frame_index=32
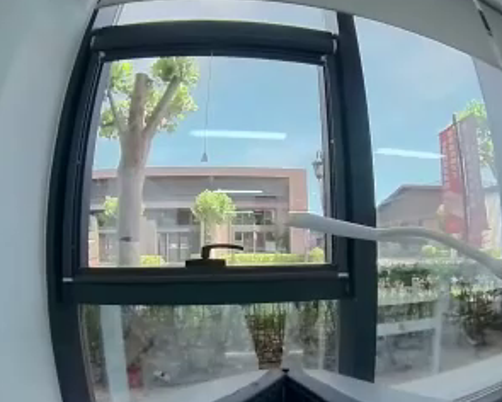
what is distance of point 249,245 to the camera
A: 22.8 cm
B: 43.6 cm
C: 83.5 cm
C
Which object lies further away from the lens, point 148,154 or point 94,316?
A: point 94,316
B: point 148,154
B
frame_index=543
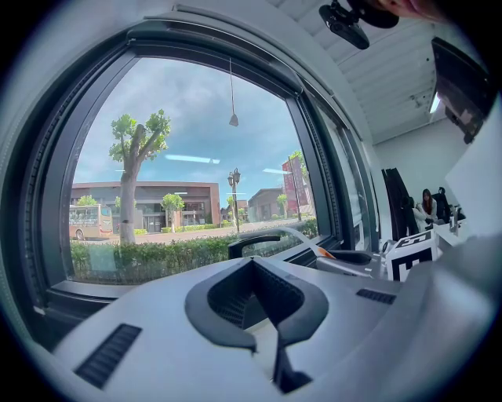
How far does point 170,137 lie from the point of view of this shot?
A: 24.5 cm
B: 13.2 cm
A
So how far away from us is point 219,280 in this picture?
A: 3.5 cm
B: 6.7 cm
B
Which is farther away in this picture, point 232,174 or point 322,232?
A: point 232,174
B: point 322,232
B
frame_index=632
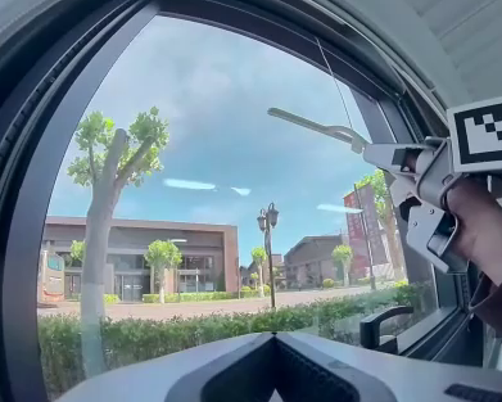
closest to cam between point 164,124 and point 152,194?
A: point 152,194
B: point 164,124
A
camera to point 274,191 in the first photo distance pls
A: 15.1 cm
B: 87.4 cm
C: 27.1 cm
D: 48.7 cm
B
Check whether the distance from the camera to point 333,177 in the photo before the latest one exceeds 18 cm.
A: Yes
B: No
A
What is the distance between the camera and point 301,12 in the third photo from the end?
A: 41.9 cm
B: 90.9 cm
B
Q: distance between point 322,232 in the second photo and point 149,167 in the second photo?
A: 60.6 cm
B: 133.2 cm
A
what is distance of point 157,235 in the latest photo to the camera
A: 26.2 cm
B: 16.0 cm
A
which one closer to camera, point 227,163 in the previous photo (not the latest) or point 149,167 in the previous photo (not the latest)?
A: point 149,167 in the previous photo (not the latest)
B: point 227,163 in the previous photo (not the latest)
A
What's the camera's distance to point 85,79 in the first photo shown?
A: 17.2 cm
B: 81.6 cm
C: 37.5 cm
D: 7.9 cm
B
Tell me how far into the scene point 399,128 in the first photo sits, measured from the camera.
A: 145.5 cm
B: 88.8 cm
B
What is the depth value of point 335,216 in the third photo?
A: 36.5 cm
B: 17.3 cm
A
